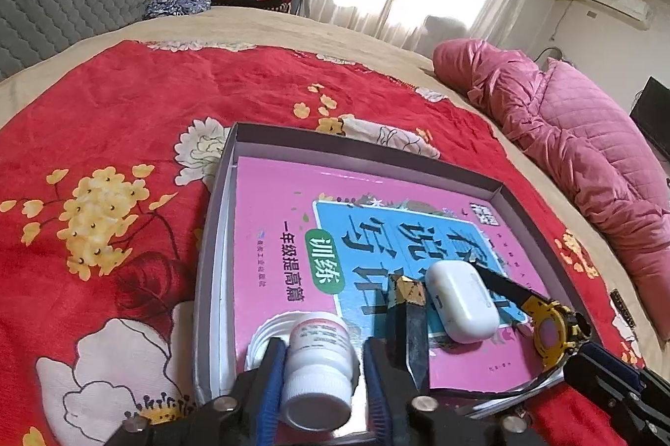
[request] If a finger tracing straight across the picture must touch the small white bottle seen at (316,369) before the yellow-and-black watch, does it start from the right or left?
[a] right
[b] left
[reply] b
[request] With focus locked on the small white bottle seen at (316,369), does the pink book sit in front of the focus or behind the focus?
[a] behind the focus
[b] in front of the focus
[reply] a
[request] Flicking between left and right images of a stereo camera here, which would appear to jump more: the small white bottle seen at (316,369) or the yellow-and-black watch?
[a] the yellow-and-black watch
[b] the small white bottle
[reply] b
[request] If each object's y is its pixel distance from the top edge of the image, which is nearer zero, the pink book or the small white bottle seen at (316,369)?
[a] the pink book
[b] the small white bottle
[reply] a
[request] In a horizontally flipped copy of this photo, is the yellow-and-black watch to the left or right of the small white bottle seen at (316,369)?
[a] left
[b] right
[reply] a
